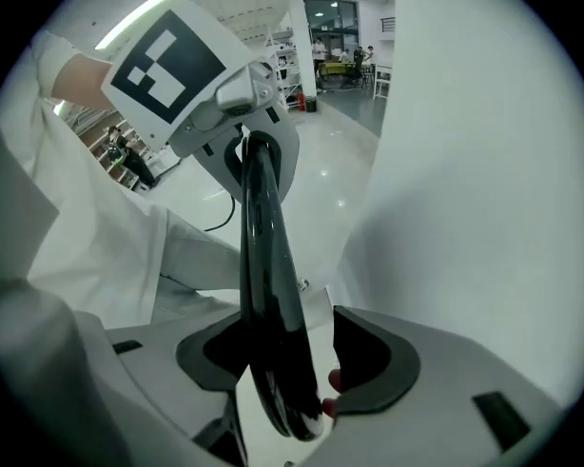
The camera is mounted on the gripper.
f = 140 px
**Question:** Looking at this photo, is the surface at (212, 145) farther from the camera than the surface at (296, 263)? (yes/no)
**Answer:** no

**Question:** From this vantage point, how far off is the surface at (321, 167)?
**Answer:** around 159.0 cm

**Question:** What's the camera's distance to the surface at (330, 302)?
**Answer:** around 91.5 cm

**Question:** Tell me the distance between the camera and the surface at (305, 135).
**Answer:** around 207.9 cm

**Question:** What's the depth to the surface at (379, 114)?
**Answer:** around 166.8 cm

**Question:** What distance separates the surface at (319, 250) from the camera?
**Answer:** around 111.8 cm

